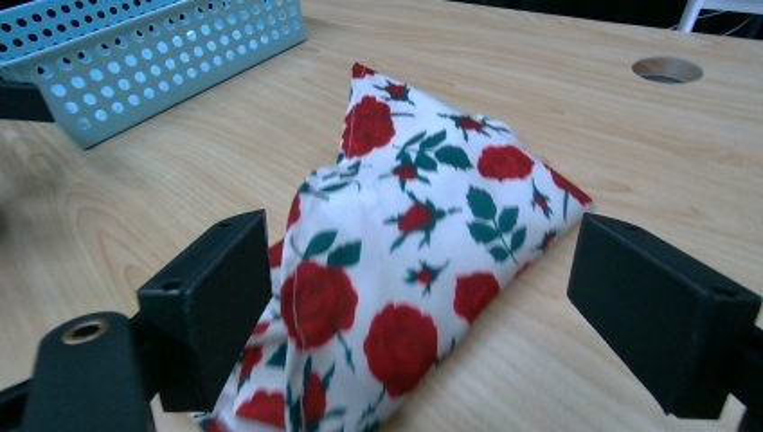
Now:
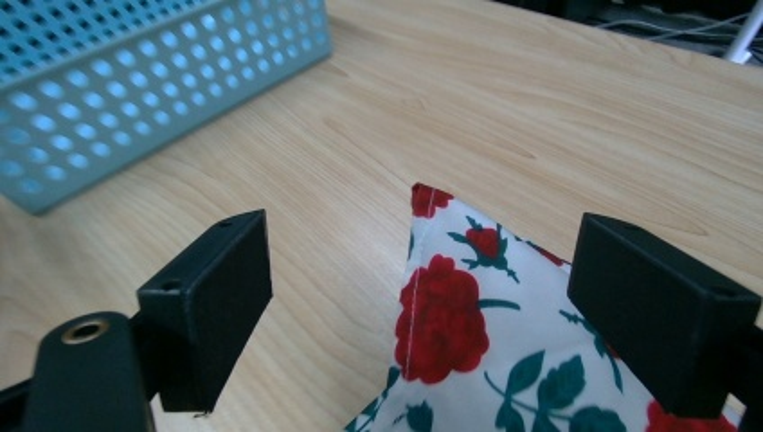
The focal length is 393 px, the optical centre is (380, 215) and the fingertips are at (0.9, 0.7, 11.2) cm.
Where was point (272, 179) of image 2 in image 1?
[264, 113]
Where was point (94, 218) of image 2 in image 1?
[130, 146]
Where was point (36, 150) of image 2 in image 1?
[86, 96]
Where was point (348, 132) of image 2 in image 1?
[319, 83]
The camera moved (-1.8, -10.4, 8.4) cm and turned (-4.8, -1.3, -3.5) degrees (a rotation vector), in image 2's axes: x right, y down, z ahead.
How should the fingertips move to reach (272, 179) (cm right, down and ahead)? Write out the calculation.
In image 1: (264, 113)
Lens distortion: small
Corrected for the turn = (264, 113) rotated by (4.8, 1.3, 3.5) degrees = (278, 71)
Parallax in y = 71 - 179 = -108 px
Pixels from centre = 71 - 215 = -144 px
Depth = (focal length * move down - pixels from centre * move ahead) / parallax = (393 * (-10.4) - (-144) * 8.4) / (-108) = (-4087.2 - (-1209.6)) / (-108) = -2877.6 / (-108) = 26.6 cm
Right of the camera = (x - centre x) * depth / focal length = (272 - 380) * 26.6 / 393 = -7.3 cm
Down from the camera = (y - centre y) * depth / focal length = (179 - 215) * 26.6 / 393 = -2.4 cm
From the fingertips = (right, down, depth) - fingertips = (-7.3, -2.4, 26.6) - (0.9, 0.7, 11.2) = (-8.2, -3.1, 15.4) cm
If I closed now, would that point be between the fingertips? no
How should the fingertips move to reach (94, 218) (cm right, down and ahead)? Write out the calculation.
In image 1: (130, 146)
Lens distortion: small
Corrected for the turn = (130, 146) rotated by (4.8, 1.3, 3.5) degrees = (143, 98)
Parallax in y = 98 - 218 = -120 px
Pixels from centre = 98 - 215 = -117 px
Depth = (focal length * move down - pixels from centre * move ahead) / parallax = (393 * (-10.4) - (-117) * 8.4) / (-120) = (-4087.2 - (-982.8)) / (-120) = -3104.4 / (-120) = 25.9 cm
Right of the camera ≈ -19.1 cm
Down from the camera ≈ 0.2 cm
From the fingertips = (right, down, depth) - fingertips = (-19.1, 0.2, 25.9) - (0.9, 0.7, 11.2) = (-20.0, -0.5, 14.7) cm
If I closed now, would that point be between the fingertips? no
